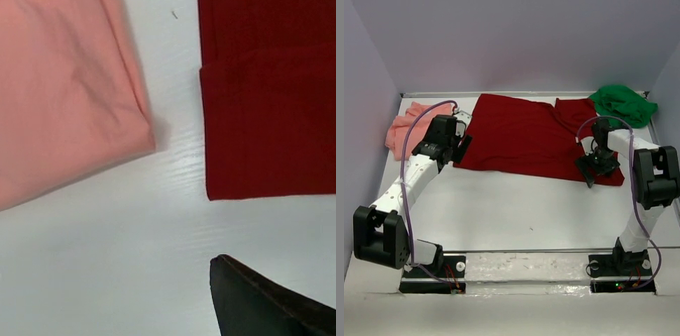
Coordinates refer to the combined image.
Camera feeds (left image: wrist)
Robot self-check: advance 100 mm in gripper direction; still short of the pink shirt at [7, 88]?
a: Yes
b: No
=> a: Yes
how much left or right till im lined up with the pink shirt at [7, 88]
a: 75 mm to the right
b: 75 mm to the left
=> b: 75 mm to the left
